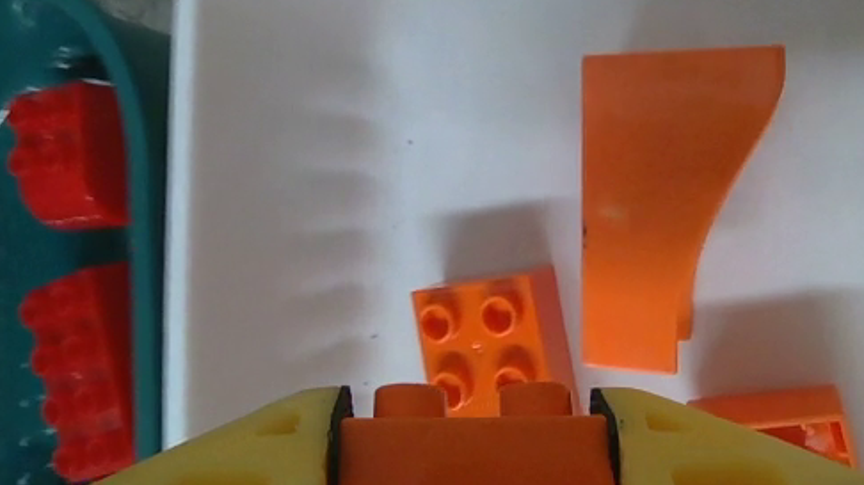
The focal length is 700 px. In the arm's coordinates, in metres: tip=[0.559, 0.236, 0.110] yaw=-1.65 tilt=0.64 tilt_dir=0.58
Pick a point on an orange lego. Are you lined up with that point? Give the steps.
Orange lego: at (491, 331)
Where the gripper would land if lowered vertically: (579, 346)
Error right in the picture ~ -0.023 m
Error up in the picture ~ 0.000 m
Picture right, in the arm's axes = (cos(yaw), sin(yaw)) = (cos(-1.65), sin(-1.65)) = (-0.079, -0.997)
Picture up, in the arm's axes = (-sin(yaw), cos(yaw)) = (0.997, -0.079)
Move = error right * picture right + error up * picture up = -0.023 * (-0.079, -0.997) + 0.000 * (0.997, -0.079) = (0.002, 0.023) m
Goal = tip + move = (0.559, 0.236) + (0.002, 0.023) = (0.561, 0.259) m
Length of the move = sqrt(0.002**2 + 0.023**2) = 0.023 m
Lined up (within 0.02 m)? 0.023 >= 0.02, so no
